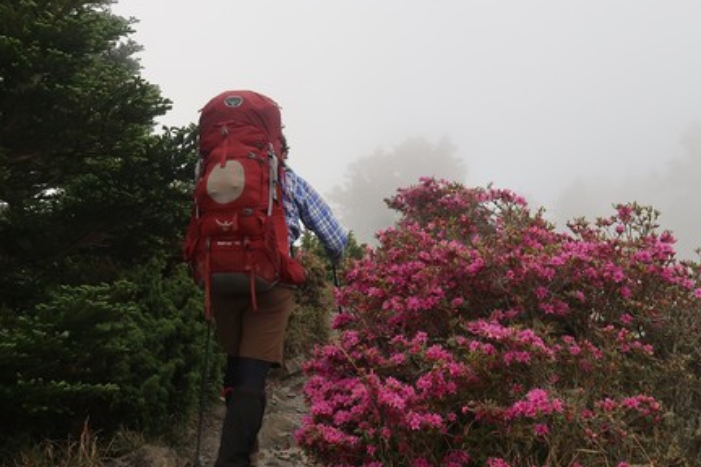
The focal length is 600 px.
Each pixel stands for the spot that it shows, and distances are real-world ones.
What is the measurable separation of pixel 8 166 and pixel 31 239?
62cm

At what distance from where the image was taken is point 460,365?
10.9ft

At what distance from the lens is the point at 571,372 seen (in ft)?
11.7

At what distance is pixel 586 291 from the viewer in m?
4.05

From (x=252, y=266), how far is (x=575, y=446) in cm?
208

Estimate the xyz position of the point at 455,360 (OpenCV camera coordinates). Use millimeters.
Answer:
(585, 722, 3404)

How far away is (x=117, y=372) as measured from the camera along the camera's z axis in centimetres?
444

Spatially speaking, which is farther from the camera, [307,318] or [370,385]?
[307,318]

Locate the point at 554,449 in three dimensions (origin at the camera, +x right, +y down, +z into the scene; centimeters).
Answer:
(103, 110, 308)

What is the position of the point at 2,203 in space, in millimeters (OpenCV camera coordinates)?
(-3049, -260, 5115)

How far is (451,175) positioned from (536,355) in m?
48.6

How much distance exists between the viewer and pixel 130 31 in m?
4.82

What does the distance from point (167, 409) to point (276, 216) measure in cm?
235

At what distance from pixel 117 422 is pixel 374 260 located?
97.1 inches

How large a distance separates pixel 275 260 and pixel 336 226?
63cm

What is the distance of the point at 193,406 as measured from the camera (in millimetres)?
5401

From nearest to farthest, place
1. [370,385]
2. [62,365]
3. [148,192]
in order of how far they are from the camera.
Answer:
[370,385] < [62,365] < [148,192]

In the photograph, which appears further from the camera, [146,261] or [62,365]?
[146,261]

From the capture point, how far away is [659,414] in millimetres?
3351

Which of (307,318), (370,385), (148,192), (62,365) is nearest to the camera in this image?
(370,385)

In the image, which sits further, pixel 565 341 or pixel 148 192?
pixel 148 192

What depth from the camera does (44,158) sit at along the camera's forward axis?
452cm

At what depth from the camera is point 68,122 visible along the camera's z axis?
4.39m
